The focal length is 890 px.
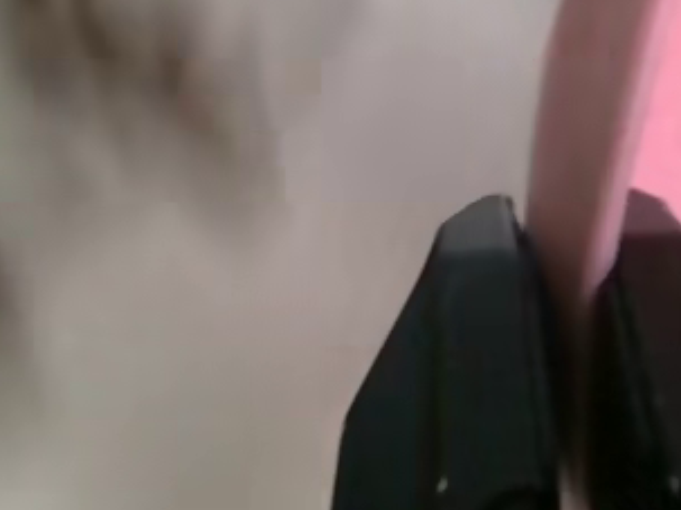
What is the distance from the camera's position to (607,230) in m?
0.070

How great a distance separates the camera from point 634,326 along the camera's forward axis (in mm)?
66

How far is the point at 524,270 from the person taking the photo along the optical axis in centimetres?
7.4

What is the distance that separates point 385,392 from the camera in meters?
0.069

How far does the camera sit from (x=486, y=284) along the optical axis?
7.2cm

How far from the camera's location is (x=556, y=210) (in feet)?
0.246

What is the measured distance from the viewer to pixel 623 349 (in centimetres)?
6.6
